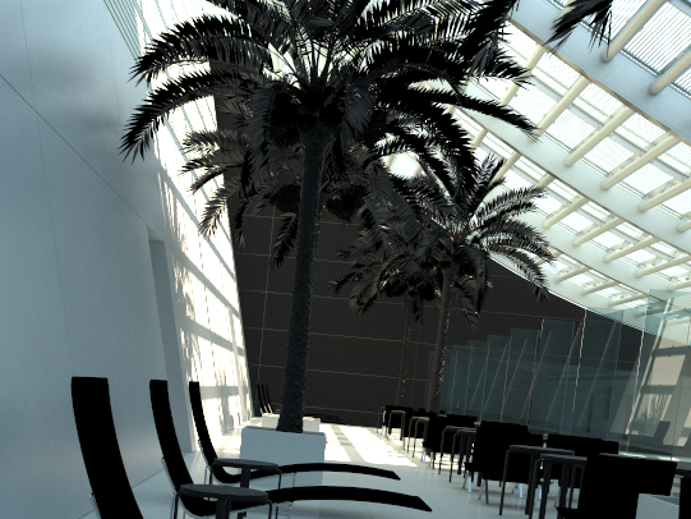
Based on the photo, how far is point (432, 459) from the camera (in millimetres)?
19004

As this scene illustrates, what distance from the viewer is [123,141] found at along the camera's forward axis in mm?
13228

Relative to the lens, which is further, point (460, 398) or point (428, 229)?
point (460, 398)

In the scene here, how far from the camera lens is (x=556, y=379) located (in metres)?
18.8

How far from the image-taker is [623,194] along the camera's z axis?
26.1 m

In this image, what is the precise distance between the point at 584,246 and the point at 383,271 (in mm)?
7078

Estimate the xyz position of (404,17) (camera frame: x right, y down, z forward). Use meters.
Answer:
(0.65, -2.73, 14.05)

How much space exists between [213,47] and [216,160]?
240 inches

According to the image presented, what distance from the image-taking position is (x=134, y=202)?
14.7 metres

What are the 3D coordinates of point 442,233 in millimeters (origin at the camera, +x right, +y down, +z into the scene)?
(2120, -518, 25641)

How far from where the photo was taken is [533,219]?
32176mm

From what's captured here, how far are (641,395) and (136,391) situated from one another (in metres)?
5.77

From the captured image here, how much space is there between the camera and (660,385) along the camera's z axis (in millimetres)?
13094

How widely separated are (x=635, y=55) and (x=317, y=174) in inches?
334

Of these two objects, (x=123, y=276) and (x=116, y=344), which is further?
(x=123, y=276)

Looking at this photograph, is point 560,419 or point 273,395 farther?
point 273,395

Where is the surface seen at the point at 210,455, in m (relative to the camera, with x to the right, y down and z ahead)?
(-1.28, 1.83, 10.45)

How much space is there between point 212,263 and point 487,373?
7.43 meters

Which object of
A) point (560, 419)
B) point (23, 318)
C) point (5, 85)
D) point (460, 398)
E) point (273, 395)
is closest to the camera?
point (23, 318)

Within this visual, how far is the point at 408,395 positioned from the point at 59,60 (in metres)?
28.4

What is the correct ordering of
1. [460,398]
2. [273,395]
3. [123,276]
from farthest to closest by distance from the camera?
[273,395] → [460,398] → [123,276]

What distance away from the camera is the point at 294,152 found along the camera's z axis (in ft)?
62.3

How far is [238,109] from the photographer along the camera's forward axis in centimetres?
1848
